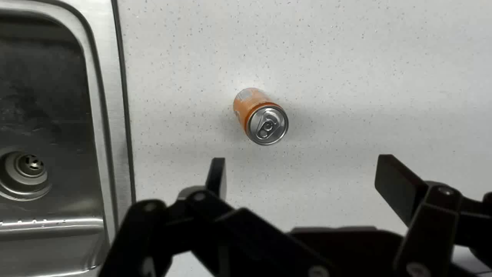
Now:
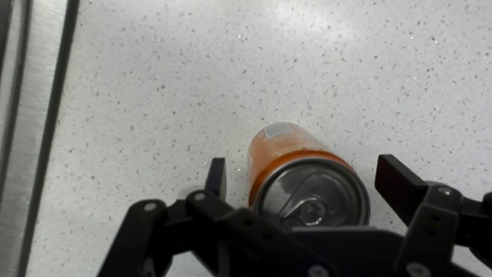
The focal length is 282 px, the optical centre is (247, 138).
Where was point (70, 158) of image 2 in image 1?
[142, 137]
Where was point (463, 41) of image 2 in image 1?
[324, 23]
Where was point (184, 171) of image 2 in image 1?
[203, 127]
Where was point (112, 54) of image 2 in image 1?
[149, 78]
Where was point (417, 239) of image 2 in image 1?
on the gripper
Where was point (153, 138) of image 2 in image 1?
[183, 115]
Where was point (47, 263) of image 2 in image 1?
[146, 194]
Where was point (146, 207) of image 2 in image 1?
on the gripper
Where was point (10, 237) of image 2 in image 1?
[123, 186]
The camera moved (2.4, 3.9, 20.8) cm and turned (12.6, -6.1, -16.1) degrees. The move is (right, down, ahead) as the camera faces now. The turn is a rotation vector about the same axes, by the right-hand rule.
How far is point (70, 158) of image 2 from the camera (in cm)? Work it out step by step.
In image 1: (142, 137)
Lens distortion: small
Corrected for the turn = (142, 137) rotated by (-12.6, 6.1, 16.1) degrees = (169, 173)
Disparity in x = 169 - 70 = 99 px
Pixels from centre = 169 - 247 = -78 px
Depth = (focal length * move right - pixels from centre * move ahead) / disparity = (282 * 2.4 - (-78) * 20.8) / 99 = (676.8 - (-1622.4)) / 99 = 2299.2 / 99 = 23.2 cm
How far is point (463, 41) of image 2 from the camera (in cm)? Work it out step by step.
In image 1: (324, 23)
Lens distortion: small
Corrected for the turn = (324, 23) rotated by (-12.6, 6.1, 16.1) degrees = (372, 116)
Disparity in x = 372 - 463 = -91 px
Pixels from centre = 372 - 247 = 125 px
Depth = (focal length * move right - pixels from centre * move ahead) / disparity = (282 * 2.4 - 125 * 20.8) / (-91) = (676.8 - 2600) / (-91) = -1923.2 / (-91) = 21.1 cm
